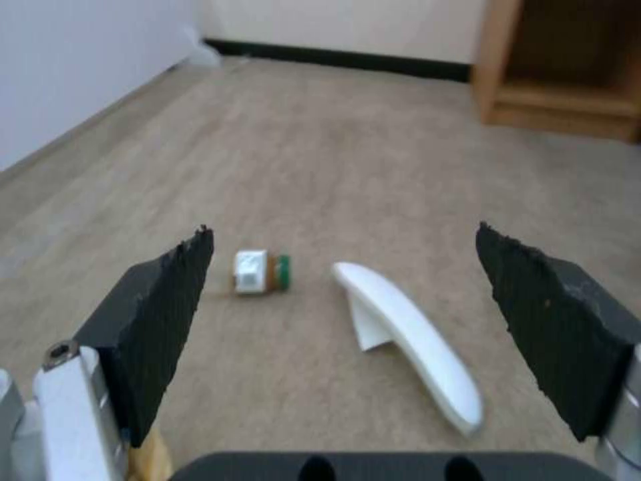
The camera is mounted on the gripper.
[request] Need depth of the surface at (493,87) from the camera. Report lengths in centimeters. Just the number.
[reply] 95.6
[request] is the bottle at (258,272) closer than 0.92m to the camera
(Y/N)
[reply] Y
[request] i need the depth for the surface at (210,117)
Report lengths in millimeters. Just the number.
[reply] 987
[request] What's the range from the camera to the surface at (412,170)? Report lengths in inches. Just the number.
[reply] 31.9
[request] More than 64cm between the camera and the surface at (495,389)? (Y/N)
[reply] N
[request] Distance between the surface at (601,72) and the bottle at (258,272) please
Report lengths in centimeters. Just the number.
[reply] 121.8
